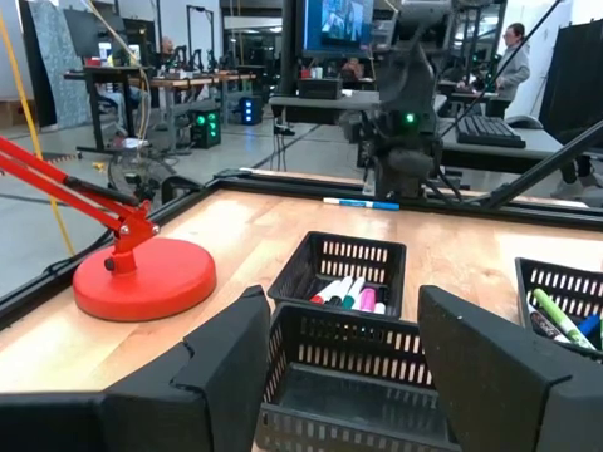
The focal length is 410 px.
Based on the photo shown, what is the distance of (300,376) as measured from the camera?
32.6 centimetres

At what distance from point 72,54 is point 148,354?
394.4 centimetres

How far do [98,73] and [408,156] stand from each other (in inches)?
128.98

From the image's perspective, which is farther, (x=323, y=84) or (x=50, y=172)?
(x=323, y=84)

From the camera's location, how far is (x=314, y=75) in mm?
1257

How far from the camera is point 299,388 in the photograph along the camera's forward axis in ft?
1.03

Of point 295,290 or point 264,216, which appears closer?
point 295,290

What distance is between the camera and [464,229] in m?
0.64

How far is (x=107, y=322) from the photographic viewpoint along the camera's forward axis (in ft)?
1.25

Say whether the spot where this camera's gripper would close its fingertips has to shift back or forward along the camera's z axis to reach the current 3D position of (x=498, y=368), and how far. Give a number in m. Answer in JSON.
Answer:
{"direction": "back", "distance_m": 0.040}

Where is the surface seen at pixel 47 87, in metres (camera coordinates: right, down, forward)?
(-2.181, -1.189, 3.474)

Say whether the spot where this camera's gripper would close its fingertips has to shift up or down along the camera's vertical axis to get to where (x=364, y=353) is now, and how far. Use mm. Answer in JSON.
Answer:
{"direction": "down", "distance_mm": 80}

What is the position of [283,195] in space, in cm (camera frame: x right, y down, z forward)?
(-3.5, -5.8, 77.7)

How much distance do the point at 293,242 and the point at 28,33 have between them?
3815mm

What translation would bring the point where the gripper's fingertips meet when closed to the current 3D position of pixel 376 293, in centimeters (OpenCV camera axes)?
(7.0, 5.2, 32.6)

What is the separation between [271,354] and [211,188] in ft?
1.69

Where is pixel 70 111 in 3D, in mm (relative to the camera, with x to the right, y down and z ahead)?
(-2018, -1006, 3552)

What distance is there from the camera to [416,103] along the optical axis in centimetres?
51.4

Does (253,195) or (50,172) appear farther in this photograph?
(253,195)

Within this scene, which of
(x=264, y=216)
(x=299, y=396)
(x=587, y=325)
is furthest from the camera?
(x=264, y=216)

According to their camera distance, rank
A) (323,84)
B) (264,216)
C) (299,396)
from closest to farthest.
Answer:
(299,396), (264,216), (323,84)

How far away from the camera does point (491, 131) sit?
40.58 inches

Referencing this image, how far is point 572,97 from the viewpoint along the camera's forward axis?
3.22 metres

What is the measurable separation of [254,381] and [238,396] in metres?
0.01

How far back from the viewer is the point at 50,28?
10.851ft

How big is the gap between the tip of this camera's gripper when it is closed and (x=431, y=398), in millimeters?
246

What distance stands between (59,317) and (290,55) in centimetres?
98.8
